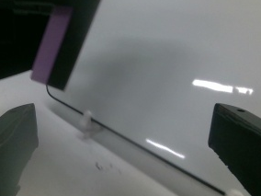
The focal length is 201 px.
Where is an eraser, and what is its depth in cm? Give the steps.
Location: (51, 39)
Opposite edges: (37, 81), (64, 7)
Size in the image = √((64 - 37)² + (81 - 7)²) = 79 px
True size ≈ 5.7 cm
Depth = focal length × true size / size in the image = 201 × 5.7 / 79 = 14.5 cm
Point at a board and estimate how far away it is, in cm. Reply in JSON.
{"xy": [196, 48], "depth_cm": 19.1}
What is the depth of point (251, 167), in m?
0.075
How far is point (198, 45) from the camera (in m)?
0.190
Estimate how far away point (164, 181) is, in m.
0.193
